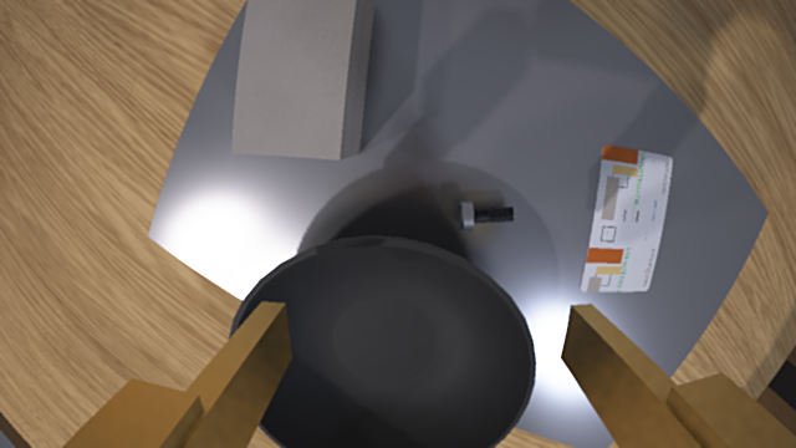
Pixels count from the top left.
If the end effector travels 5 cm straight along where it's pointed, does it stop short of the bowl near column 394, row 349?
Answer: yes
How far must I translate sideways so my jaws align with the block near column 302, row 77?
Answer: left 4.5 cm
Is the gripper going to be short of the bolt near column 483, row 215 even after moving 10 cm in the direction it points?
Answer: no
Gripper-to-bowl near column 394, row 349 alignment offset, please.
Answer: left 1.4 cm, down 5.0 cm
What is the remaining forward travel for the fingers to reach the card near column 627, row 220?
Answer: about 7.2 cm
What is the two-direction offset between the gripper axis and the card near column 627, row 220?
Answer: right 12.1 cm, up 2.6 cm
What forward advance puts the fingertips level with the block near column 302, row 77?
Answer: about 1.8 cm
